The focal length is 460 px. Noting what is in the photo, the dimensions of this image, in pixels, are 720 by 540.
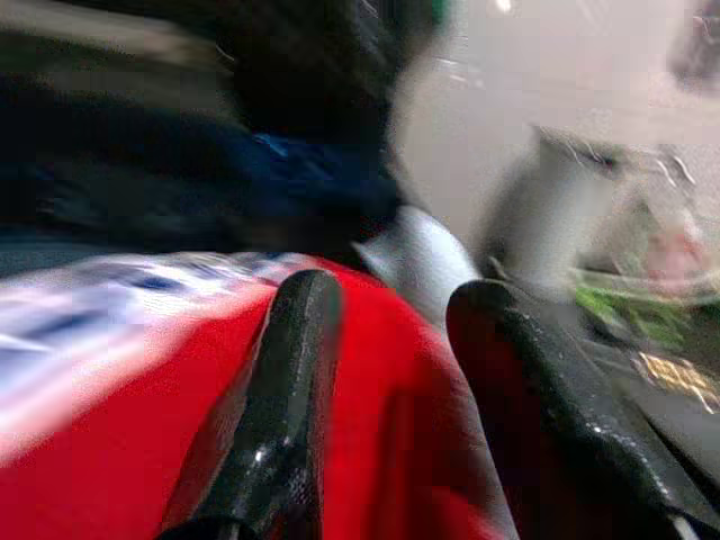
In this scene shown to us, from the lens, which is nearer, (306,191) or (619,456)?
(619,456)

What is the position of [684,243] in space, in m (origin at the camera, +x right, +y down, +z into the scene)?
(0.582, -0.041, 0.799)

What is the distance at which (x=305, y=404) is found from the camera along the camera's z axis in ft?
0.203

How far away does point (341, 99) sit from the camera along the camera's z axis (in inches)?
15.24

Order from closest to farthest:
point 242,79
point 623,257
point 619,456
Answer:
1. point 619,456
2. point 242,79
3. point 623,257

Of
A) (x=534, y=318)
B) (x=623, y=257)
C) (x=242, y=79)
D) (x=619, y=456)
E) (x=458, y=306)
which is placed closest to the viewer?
(x=619, y=456)

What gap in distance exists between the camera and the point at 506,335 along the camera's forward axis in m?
0.076

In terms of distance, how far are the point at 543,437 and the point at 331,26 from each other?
35.0 cm

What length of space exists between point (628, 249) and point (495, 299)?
0.867 metres

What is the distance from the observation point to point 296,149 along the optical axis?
41.9cm

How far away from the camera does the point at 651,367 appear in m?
0.563

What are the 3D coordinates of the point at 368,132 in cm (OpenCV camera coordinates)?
(1.0, -12.2, 41.2)

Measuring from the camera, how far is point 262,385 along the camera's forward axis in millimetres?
63

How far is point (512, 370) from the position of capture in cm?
7.1

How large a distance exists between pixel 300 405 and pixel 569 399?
0.119 feet

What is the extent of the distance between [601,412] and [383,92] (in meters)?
0.372

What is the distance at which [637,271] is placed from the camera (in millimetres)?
816

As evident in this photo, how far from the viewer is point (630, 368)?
1.793 feet

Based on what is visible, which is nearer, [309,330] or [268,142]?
[309,330]

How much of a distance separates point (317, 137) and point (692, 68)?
0.745 meters

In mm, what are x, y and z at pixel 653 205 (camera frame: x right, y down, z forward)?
(529, -109, 804)

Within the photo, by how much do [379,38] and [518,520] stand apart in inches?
14.69
